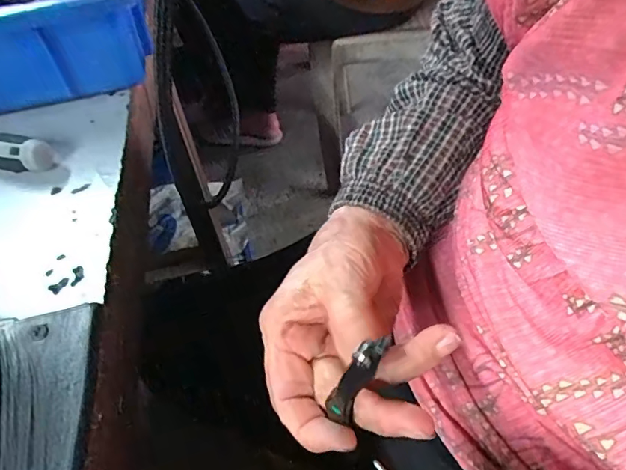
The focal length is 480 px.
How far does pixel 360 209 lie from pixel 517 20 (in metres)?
0.13

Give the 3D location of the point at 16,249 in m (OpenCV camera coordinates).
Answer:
(-0.169, 0.008, 0.271)

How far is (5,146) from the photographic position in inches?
12.03

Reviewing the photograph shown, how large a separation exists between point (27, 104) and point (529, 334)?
0.39m

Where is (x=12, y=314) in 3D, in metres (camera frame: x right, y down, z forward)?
(-0.150, 0.040, 0.237)

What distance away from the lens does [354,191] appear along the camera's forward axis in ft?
0.98

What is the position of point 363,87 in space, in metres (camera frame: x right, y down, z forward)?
(0.154, -0.451, 1.464)

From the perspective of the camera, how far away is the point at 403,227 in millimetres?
289

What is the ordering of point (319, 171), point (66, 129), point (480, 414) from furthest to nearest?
point (319, 171), point (66, 129), point (480, 414)

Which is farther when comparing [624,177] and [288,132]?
[288,132]

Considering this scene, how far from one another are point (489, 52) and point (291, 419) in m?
0.27

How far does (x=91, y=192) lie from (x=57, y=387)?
0.464 feet

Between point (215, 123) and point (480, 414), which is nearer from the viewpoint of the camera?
point (480, 414)

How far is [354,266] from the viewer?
0.24 m

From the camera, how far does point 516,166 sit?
0.22 m

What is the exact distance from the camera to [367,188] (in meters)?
0.30

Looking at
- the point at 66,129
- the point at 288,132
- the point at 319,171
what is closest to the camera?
the point at 66,129

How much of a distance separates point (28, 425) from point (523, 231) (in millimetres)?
220

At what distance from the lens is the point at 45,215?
0.29 metres

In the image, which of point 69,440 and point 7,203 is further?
point 7,203

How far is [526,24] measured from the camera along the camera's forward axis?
23.0 cm

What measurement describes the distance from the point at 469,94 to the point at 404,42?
26.39 inches

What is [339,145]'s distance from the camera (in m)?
1.10
